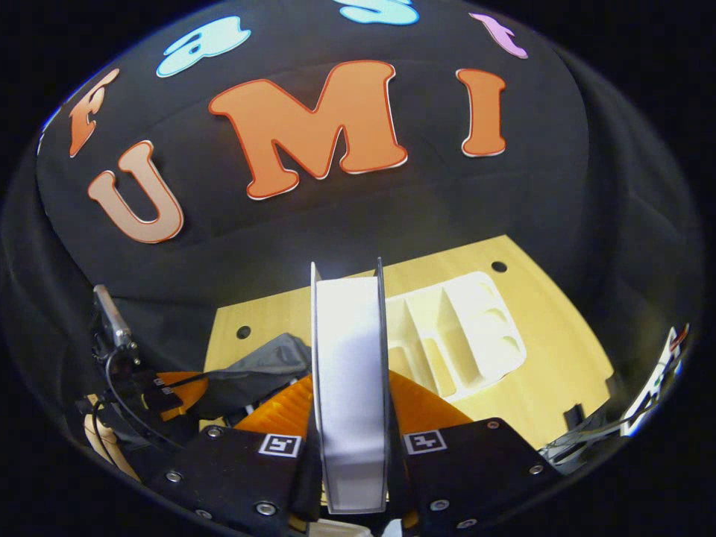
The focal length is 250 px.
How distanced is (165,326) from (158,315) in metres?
0.08

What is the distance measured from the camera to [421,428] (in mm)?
73

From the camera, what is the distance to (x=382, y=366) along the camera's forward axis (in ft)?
0.36

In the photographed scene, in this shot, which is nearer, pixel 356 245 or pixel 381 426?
pixel 381 426

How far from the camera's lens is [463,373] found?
1.524 ft

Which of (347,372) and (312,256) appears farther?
(312,256)

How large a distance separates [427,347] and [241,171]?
64.2cm

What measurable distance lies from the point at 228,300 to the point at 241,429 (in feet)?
2.57

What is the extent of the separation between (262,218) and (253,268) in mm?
204

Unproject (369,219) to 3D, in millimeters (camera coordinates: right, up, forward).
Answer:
(31, 146, 618)

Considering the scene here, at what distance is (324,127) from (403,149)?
0.18 meters

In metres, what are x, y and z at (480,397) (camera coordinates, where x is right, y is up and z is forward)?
(0.288, -0.330, 0.420)

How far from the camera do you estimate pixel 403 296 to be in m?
0.47

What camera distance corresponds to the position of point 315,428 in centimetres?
8.0

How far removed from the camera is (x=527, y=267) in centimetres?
68.1

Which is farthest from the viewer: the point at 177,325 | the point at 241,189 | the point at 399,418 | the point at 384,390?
the point at 177,325

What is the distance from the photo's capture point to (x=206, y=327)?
0.79 meters

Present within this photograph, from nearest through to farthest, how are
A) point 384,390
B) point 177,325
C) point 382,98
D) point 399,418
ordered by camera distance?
point 399,418
point 384,390
point 382,98
point 177,325

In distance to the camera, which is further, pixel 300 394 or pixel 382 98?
pixel 382 98

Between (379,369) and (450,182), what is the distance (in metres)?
0.60

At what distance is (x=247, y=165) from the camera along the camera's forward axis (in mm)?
414

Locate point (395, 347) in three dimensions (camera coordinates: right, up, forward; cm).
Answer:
(9.8, -22.7, 57.6)

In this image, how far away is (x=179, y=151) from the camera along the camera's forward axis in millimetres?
331
